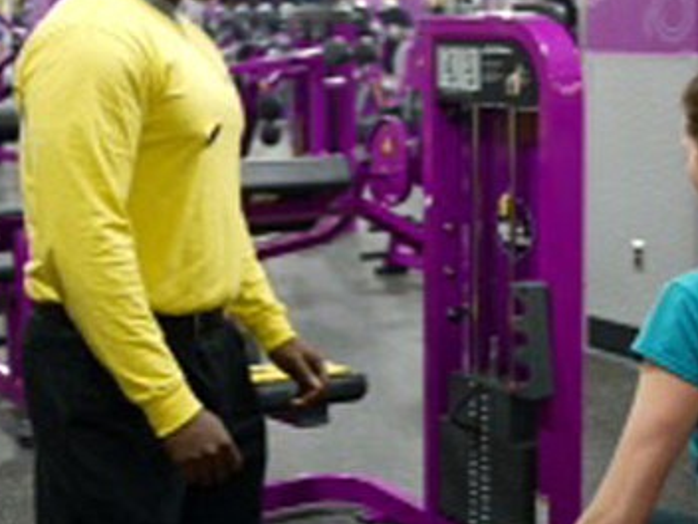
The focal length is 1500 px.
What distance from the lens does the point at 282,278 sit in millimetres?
7579

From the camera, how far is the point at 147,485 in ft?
6.47

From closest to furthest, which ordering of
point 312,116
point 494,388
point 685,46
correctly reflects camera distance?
point 494,388
point 685,46
point 312,116

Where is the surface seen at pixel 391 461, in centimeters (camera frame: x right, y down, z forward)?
(13, 60, 452)

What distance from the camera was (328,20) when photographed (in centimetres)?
1108

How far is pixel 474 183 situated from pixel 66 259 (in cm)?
179

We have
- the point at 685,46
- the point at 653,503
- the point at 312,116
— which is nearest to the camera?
the point at 653,503

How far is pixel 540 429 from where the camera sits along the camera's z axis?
3.25m

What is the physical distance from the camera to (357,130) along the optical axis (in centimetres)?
935

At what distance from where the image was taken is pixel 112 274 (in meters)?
1.84

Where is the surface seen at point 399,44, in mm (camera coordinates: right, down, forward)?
(396, -1702, 11685)

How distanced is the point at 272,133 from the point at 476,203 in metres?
7.06

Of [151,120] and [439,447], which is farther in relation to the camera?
[439,447]

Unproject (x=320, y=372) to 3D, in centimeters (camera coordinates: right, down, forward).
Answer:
(-5, 17, 239)

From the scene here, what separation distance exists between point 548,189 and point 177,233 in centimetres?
134

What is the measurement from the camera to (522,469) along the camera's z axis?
3.31 meters

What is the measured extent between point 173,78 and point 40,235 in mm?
262

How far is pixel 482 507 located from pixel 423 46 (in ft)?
3.60

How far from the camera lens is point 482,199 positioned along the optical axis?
11.5ft

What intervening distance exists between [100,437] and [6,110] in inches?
113

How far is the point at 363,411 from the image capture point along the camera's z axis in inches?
200

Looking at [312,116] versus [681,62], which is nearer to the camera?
[681,62]

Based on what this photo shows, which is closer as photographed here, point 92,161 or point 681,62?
point 92,161
